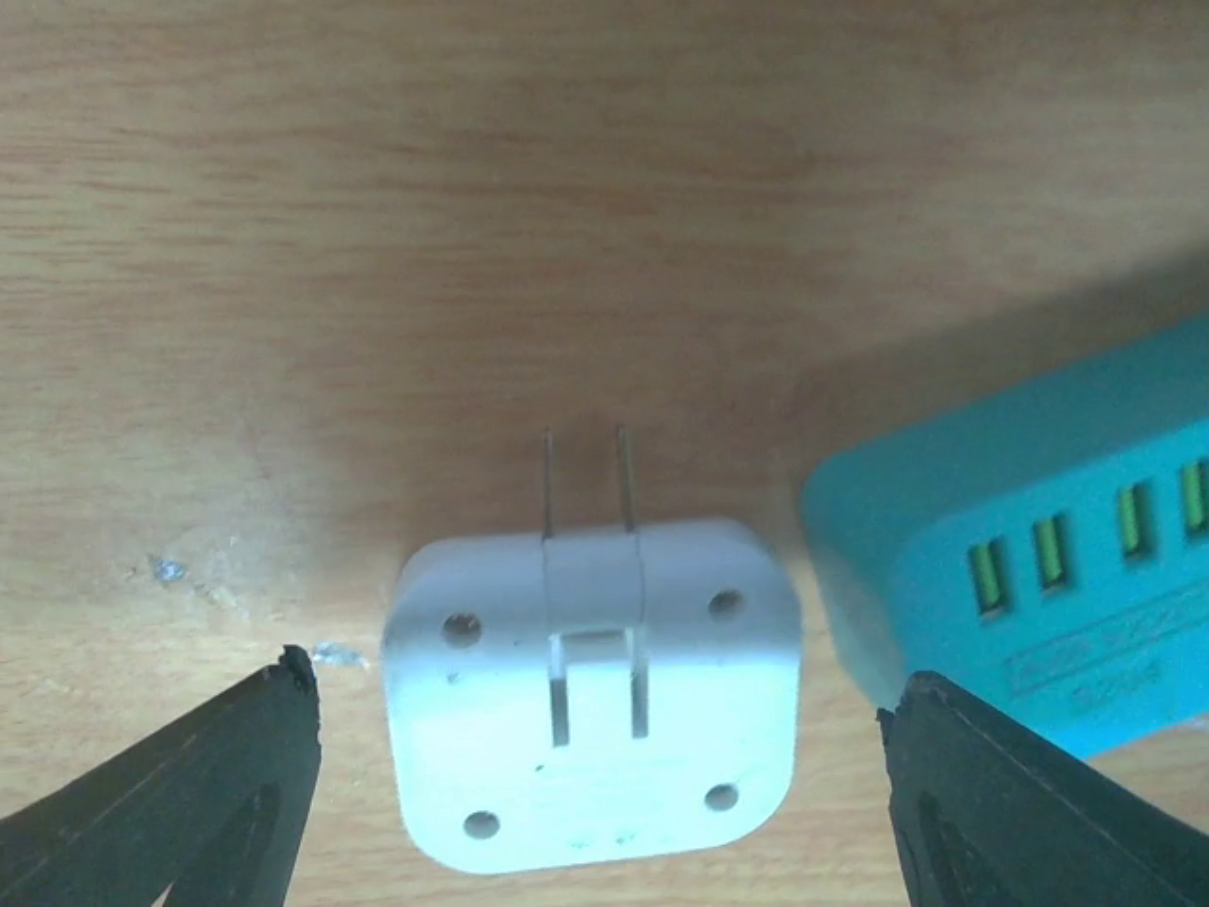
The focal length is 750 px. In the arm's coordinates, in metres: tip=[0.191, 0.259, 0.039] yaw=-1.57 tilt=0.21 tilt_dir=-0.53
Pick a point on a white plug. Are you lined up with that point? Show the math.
White plug: pixel (594, 681)
Where the gripper would land: (593, 652)
Error right in the image: about 0.000 m
Error up in the image: about -0.005 m
Image right, in the arm's axes = (cos(yaw), sin(yaw)) = (cos(-1.57), sin(-1.57)) = (0.001, -1.000)
Image up, in the arm's axes = (-sin(yaw), cos(yaw)) = (1.000, 0.001)
Move = error right * image right + error up * image up = 0.000 * (0.001, -1.000) + (-0.005) * (1.000, 0.001) = (-0.005, 0.000) m
Goal = tip + move = (0.191, 0.259) + (-0.005, 0.000) = (0.186, 0.259) m
Distance to move = sqrt((-0.005)^2 + 0.000^2) = 0.005 m
Lined up (within 0.02 m)? 0.005 < 0.02, so yes
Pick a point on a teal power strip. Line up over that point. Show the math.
Teal power strip: pixel (1009, 547)
Where the gripper would land: (593, 652)
Error right in the image: about 0.056 m
Error up in the image: about 0.018 m
Image right, in the arm's axes = (cos(yaw), sin(yaw)) = (cos(-1.57), sin(-1.57)) = (0.001, -1.000)
Image up, in the arm's axes = (-sin(yaw), cos(yaw)) = (1.000, 0.001)
Move = error right * image right + error up * image up = 0.056 * (0.001, -1.000) + 0.018 * (1.000, 0.001) = (0.018, -0.056) m
Goal = tip + move = (0.191, 0.259) + (0.018, -0.056) = (0.209, 0.203) m
Distance to move = sqrt(0.018^2 + (-0.056)^2) = 0.059 m
Lined up before moving (within 0.02 m)? 0.059 >= 0.02, so no
